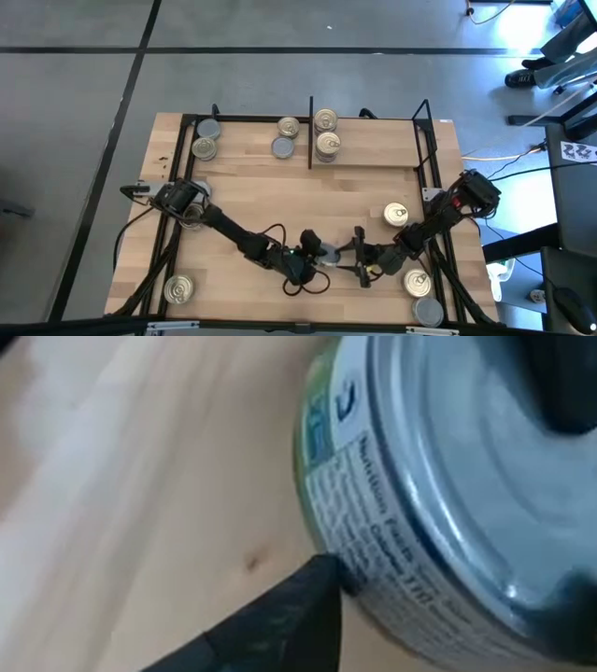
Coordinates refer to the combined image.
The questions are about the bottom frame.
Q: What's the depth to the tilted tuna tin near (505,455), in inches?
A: The camera is 4.2 inches from the tilted tuna tin near (505,455).
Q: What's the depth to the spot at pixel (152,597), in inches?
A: The camera is 6.3 inches from the spot at pixel (152,597).
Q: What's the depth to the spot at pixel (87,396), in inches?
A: The camera is 8.9 inches from the spot at pixel (87,396).
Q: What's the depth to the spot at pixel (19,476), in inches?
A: The camera is 7.9 inches from the spot at pixel (19,476).
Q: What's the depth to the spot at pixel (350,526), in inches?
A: The camera is 4.2 inches from the spot at pixel (350,526).
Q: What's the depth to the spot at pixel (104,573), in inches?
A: The camera is 6.6 inches from the spot at pixel (104,573).
